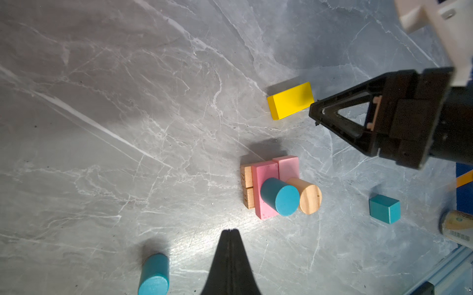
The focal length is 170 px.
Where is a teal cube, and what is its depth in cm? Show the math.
Location: (385, 206)
Endpoints: (380, 220), (388, 197)
Span in the image = sqrt((388 - 380)**2 + (220 - 197)**2) = 24 px
Actual span ~ 4.0 cm
Depth = focal length * actual span / span in the image = 170 * 4.0 / 24 = 28.3 cm
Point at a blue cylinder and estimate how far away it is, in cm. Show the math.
Location: (279, 195)
Endpoints: (271, 207), (289, 184)
Span in the image = sqrt((289 - 271)**2 + (207 - 184)**2) = 29 px
Actual span ~ 2.8 cm
Depth = focal length * actual span / span in the image = 170 * 2.8 / 29 = 16.4 cm
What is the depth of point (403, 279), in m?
0.35
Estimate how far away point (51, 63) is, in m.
0.15
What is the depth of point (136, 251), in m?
0.18
